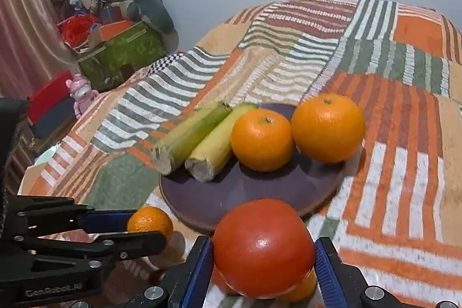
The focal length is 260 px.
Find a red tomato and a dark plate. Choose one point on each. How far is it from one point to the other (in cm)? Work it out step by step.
Red tomato: pixel (263, 244), depth: about 10.3 cm
Dark plate: pixel (305, 182), depth: about 23.5 cm
Offset across the image: about 4.6 cm
Depth offset = 23.5 - 10.3 = 13.2 cm
Straight-line distance = sqrt(offset across the image^2 + depth offset^2) = sqrt(4.6^2 + 13.2^2) = 14.0 cm
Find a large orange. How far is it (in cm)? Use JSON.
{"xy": [328, 123], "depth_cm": 20.3}
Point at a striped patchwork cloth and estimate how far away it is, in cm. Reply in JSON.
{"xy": [444, 208], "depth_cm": 19.2}
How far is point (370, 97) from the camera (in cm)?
31.6
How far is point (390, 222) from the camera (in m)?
0.192
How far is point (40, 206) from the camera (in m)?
0.150
